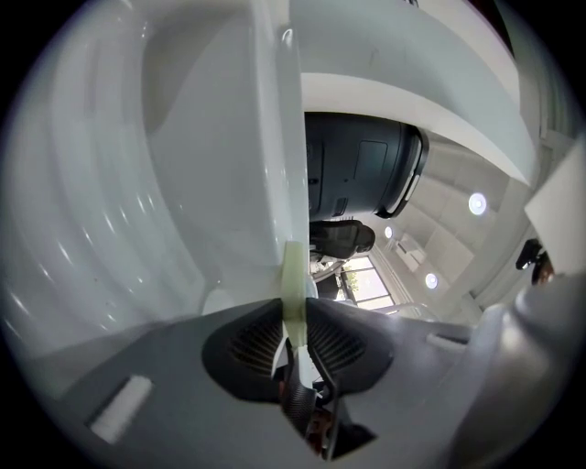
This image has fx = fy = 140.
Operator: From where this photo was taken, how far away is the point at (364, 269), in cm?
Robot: About 567.8 centimetres.
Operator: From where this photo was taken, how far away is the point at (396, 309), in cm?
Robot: About 24.9 centimetres.
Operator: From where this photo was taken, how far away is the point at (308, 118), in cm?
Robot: About 35.2 centimetres.
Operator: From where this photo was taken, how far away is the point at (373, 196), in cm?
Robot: About 57.9 centimetres.
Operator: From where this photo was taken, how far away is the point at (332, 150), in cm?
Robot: About 42.2 centimetres.
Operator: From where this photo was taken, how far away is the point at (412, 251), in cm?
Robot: About 431.8 centimetres.
